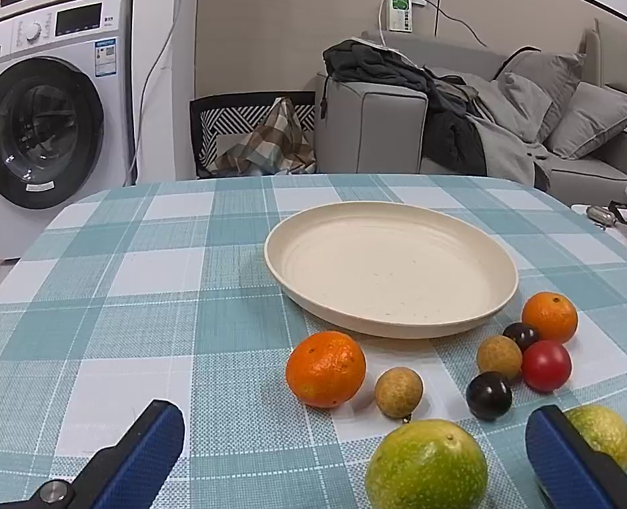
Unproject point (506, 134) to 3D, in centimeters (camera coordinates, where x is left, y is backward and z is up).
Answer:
(-69.3, -133.9, 45.5)

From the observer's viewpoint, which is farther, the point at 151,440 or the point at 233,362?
the point at 233,362

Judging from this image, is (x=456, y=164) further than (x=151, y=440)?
Yes

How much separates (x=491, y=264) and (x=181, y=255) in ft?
1.015

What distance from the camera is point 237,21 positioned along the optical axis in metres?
1.696

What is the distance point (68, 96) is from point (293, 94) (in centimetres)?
107.1

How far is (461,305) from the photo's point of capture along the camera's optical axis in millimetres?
321

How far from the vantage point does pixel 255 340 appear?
299 mm

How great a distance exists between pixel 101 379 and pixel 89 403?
0.024 metres

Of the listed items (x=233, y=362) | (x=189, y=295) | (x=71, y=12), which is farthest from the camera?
(x=71, y=12)

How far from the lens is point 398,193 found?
0.597m

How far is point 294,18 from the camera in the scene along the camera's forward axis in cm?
172.5

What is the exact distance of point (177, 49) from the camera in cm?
133.1

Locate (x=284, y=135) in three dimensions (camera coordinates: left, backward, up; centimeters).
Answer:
(14.7, -193.2, 57.7)

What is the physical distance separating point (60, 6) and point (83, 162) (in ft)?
1.975

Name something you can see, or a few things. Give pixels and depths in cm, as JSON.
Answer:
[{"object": "big green-yellow fruit", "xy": [427, 476], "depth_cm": 13.8}, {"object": "red tomato", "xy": [547, 365], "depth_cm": 23.0}, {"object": "washing machine", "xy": [45, 128], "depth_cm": 119.9}, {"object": "cream plate", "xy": [299, 295], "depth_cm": 30.0}]

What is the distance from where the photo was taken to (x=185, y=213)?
51.5cm

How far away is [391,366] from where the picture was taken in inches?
10.86
